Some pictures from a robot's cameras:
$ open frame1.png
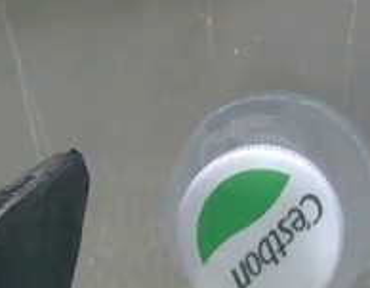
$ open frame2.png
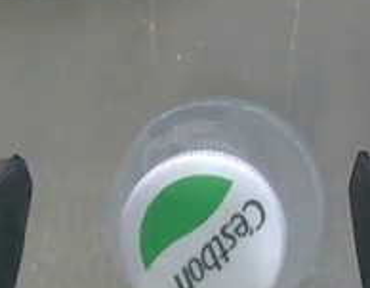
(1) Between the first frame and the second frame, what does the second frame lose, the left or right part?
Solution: left
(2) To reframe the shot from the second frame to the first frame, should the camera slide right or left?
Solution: left
